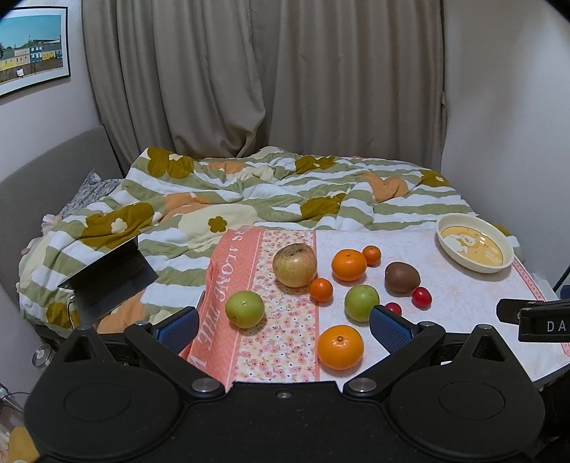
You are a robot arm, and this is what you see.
Camera distance of the spot at pixel [232, 46] in centimetres? Number only. 108.2
Distance of the spot at pixel [358, 25] from the lens in centimetres? Number only. 103.9
How far is the spot at pixel [304, 389] from me, looking through this camera in centimetres? Number only. 6.1
am i right that the spot at pixel [416, 316] is further from camera than the spot at pixel [184, 75] No
From the camera's point of view, is the spot at pixel [245, 172] more than 200 cm away? No
